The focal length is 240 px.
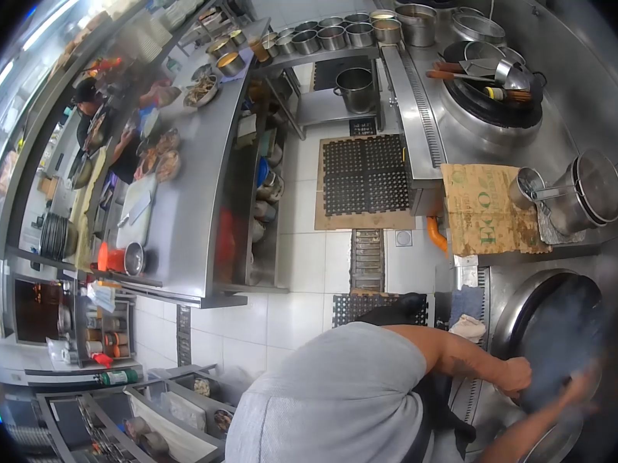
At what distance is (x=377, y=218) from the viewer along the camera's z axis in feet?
4.92

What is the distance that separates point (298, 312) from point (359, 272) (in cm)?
48.0

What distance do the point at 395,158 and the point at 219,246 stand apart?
1.31 m

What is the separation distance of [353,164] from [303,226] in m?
0.58

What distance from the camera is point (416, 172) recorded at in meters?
0.72

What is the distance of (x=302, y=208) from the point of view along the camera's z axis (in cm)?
165.9

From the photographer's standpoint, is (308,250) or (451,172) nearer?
(451,172)

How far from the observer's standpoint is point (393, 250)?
4.618ft

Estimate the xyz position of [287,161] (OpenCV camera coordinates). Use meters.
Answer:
(-0.161, -0.524, 1.727)

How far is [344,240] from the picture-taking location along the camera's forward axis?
154.1cm

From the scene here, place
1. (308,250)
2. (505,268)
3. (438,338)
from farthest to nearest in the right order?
(308,250), (505,268), (438,338)

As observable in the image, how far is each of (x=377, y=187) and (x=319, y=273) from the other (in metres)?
0.69

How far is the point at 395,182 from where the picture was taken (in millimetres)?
1527

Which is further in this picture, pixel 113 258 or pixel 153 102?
pixel 153 102

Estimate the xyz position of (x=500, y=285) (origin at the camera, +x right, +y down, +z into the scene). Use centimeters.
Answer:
(64.4, 17.5, 58.8)

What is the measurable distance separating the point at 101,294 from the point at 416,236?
2.87 metres

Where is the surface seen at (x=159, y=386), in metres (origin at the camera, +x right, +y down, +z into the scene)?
(-1.067, 1.071, 1.144)

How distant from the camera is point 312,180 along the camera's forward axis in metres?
1.72

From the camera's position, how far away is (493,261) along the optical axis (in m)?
0.61

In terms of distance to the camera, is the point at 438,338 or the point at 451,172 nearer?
the point at 438,338

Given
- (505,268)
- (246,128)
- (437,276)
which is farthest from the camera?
(246,128)

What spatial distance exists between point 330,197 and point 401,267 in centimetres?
67.7

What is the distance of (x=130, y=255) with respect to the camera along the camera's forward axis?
0.91 m
